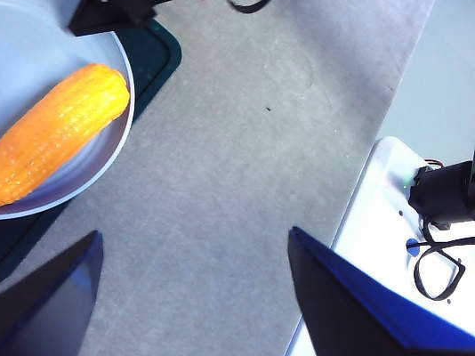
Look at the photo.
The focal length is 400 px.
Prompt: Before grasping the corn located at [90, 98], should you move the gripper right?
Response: No

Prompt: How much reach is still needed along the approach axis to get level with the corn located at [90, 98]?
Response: Roughly 19.4 centimeters

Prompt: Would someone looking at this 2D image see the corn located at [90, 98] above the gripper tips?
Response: Yes

